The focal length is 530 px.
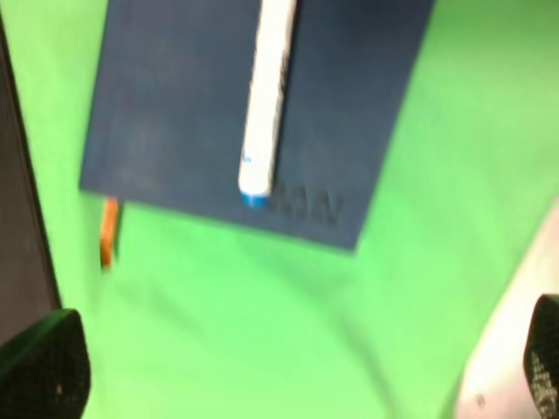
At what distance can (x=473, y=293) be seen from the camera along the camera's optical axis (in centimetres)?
32.3

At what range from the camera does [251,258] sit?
31.7 centimetres

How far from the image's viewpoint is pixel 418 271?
31.9 centimetres

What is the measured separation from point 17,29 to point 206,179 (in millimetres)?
125

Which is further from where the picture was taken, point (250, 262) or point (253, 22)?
point (250, 262)

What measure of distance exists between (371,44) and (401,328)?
17.0cm

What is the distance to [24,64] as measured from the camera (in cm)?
28.6

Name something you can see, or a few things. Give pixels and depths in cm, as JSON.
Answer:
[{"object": "notebook", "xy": [175, 113], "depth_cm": 28.0}, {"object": "pen", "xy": [266, 105], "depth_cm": 26.4}]

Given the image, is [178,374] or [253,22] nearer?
[253,22]

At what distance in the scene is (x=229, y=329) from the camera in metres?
0.329

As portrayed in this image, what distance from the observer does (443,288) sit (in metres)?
0.322

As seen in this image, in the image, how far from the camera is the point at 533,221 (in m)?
0.311

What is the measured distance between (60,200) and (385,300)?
200 millimetres

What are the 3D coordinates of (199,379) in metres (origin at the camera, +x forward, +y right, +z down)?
(0.338, -0.050, 0.109)

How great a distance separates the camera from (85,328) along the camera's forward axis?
329mm

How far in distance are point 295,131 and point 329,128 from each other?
0.72 inches

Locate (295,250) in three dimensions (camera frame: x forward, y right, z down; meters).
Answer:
(0.315, 0.010, 0.026)
